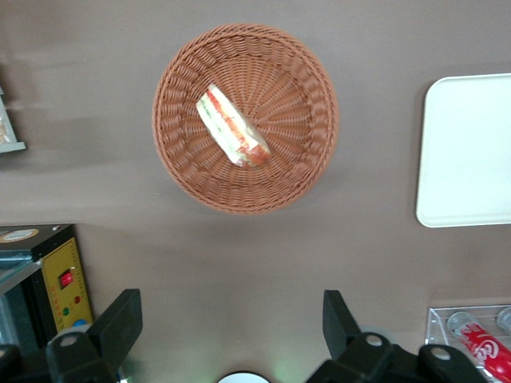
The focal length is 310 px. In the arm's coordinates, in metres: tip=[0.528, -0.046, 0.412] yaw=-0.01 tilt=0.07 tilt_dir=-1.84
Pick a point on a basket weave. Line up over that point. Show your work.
Basket weave: at (265, 71)
Spot straight below the gripper: (253, 173)
Gap right in the picture ≈ 0.022 m
Gap up in the picture ≈ 0.171 m
Picture right, in the arm's axes = (cos(yaw), sin(yaw)) = (cos(-0.01), sin(-0.01)) = (1.000, -0.010)
Picture up, in the arm's axes = (-sin(yaw), cos(yaw)) = (0.010, 1.000)
Move = gap right × picture right + gap up × picture up = 0.022 × (1.000, -0.010) + 0.171 × (0.010, 1.000) = (0.024, 0.171) m
New position = tip + move = (0.528, -0.046) + (0.024, 0.171) = (0.552, 0.125) m
Length of the move = √(0.024² + 0.171²) = 0.173 m
Lined up to begin with (within 0.02 m)? 0.173 ≥ 0.02, so no
